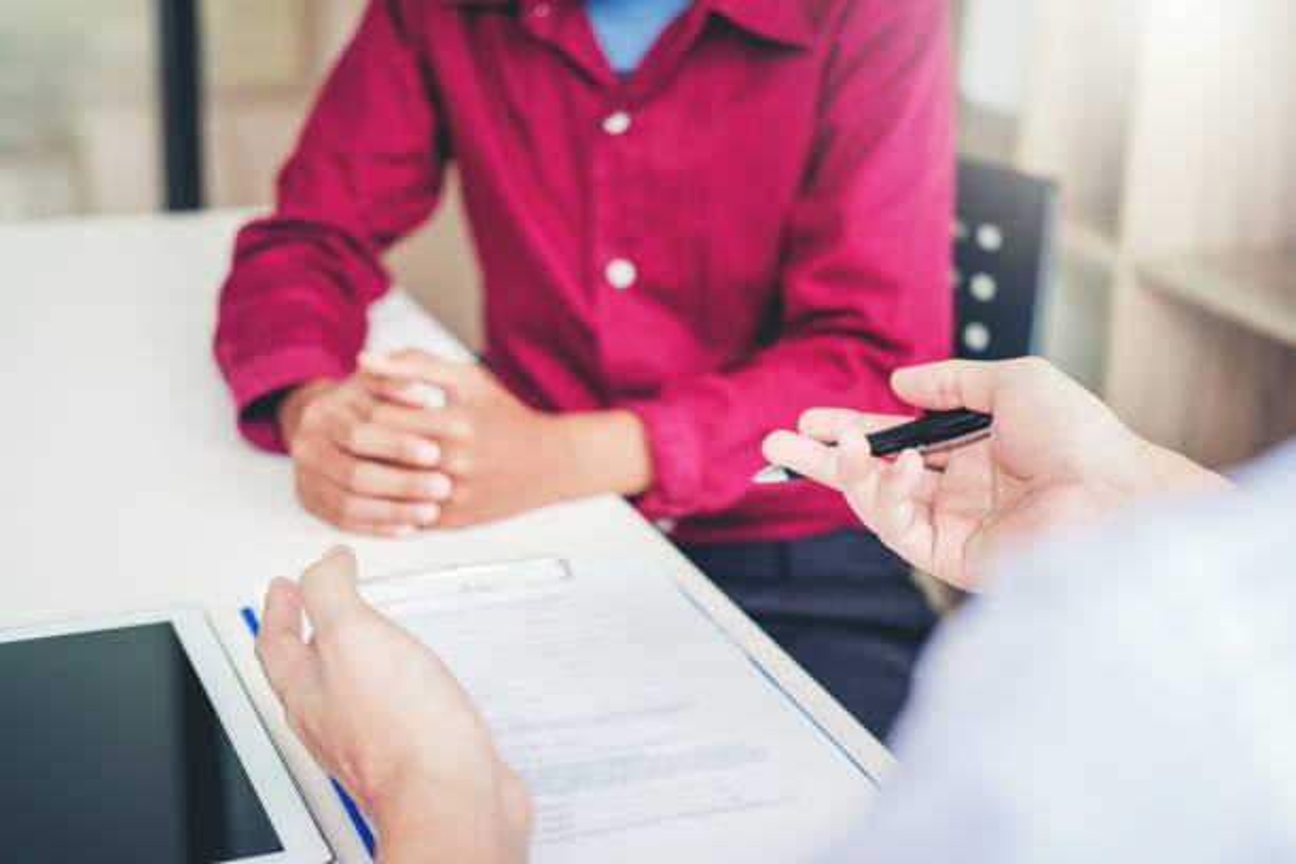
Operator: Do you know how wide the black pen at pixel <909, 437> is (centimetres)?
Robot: ~1.3 centimetres.
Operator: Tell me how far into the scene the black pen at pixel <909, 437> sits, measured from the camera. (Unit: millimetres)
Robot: ~894 millimetres.
